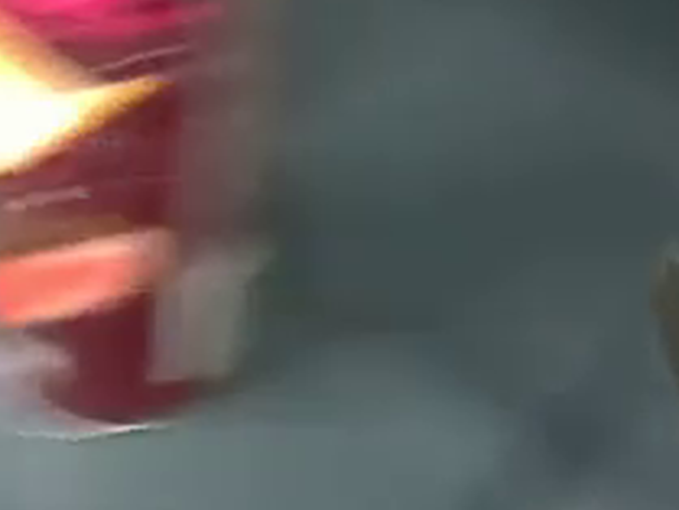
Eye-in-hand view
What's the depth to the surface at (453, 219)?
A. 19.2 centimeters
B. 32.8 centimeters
B.
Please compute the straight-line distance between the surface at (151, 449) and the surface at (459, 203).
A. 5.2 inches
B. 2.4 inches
A.
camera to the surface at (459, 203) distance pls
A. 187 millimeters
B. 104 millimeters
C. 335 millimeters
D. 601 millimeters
C.
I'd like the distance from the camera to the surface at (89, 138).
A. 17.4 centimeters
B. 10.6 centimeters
A.
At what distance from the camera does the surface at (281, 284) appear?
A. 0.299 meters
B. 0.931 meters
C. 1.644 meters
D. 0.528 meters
A.
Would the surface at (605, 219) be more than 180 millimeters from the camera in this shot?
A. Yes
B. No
A.
